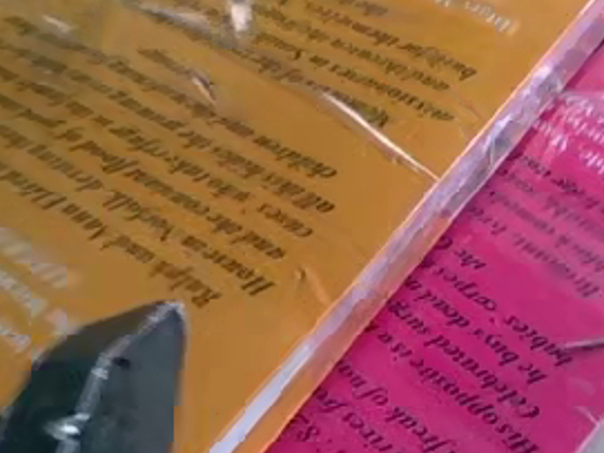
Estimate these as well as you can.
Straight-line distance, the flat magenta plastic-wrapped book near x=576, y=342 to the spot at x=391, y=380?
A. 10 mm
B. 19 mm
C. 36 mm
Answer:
C
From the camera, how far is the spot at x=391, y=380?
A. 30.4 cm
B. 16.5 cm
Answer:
B
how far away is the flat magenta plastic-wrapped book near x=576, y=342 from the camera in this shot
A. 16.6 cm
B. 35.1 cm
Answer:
A
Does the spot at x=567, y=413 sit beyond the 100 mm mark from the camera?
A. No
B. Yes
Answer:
B
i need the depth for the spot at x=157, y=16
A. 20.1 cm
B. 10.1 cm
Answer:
A
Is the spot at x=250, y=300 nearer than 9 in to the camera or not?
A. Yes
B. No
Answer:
A
